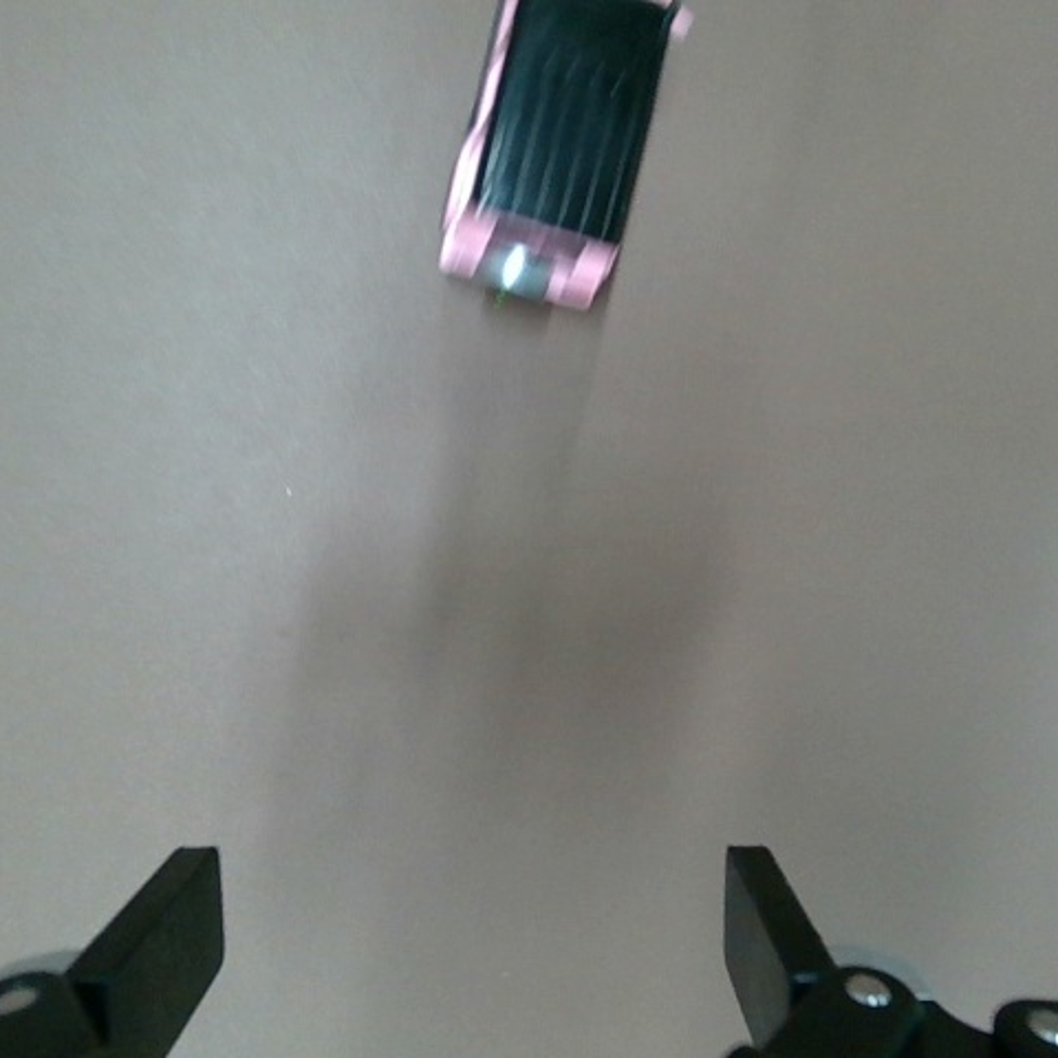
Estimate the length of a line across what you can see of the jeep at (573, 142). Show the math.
Physical size ≈ 5.5 cm
Endpoints: (471, 115), (641, 160)
Size in pixels = √((641 − 471)² + (160 − 115)²) = 176 px
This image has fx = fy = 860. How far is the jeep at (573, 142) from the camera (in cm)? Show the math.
Distance = focal length × physical size / size in pixels = 860 × 5.5 / 176 = 26.9 cm
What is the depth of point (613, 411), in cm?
28.8
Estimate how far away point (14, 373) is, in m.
0.260
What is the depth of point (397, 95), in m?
0.266
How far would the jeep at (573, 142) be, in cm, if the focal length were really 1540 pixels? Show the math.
Distance = focal length × physical size / size in pixels = 1540 × 5.5 / 176 = 48.1 cm
